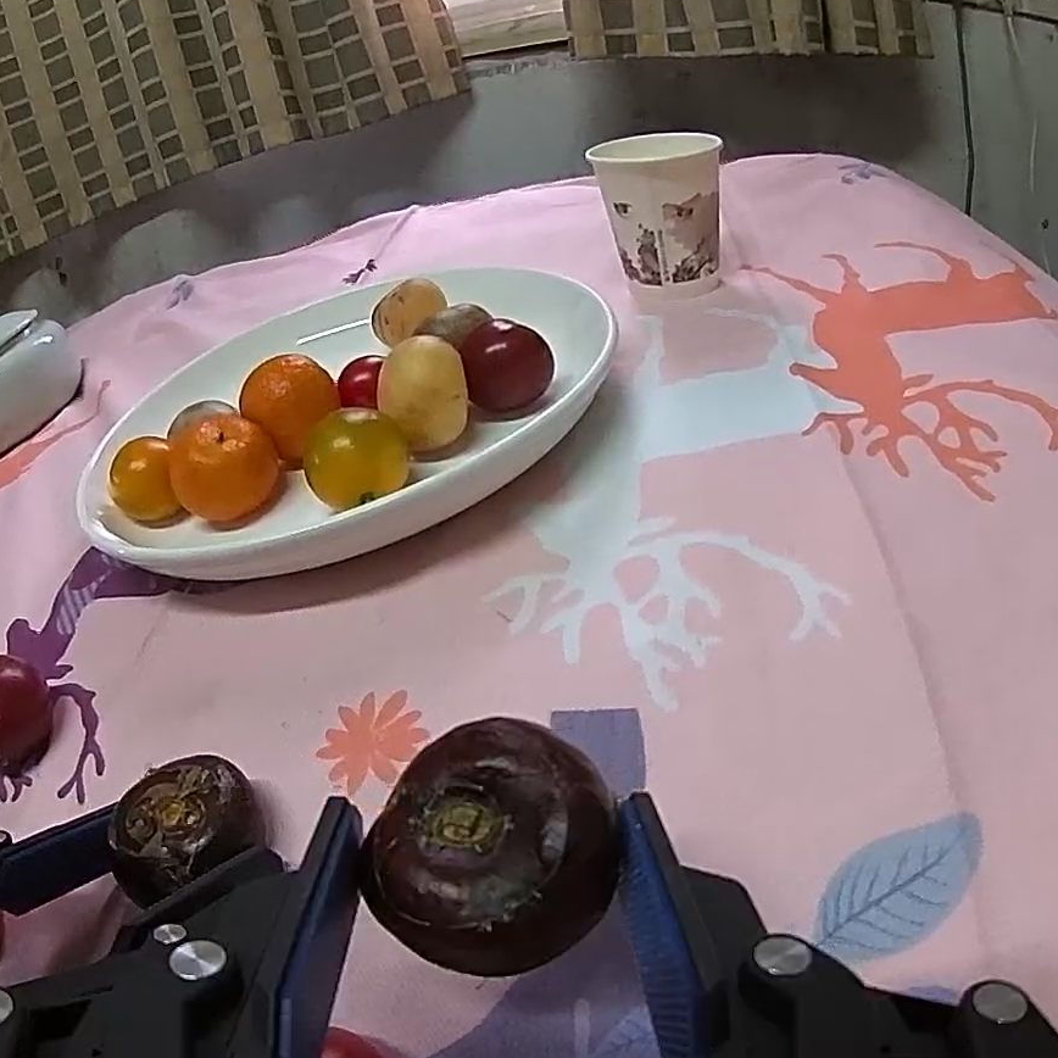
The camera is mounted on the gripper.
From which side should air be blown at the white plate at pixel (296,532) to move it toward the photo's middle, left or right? Left.
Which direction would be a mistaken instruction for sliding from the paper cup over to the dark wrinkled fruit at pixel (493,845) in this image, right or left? Right.
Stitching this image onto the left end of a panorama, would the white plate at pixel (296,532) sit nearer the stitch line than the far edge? No.
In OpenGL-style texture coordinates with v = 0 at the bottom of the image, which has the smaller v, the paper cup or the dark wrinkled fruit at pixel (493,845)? The dark wrinkled fruit.
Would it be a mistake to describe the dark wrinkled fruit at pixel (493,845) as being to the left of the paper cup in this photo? No.
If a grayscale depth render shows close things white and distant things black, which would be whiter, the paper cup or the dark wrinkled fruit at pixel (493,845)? The dark wrinkled fruit.
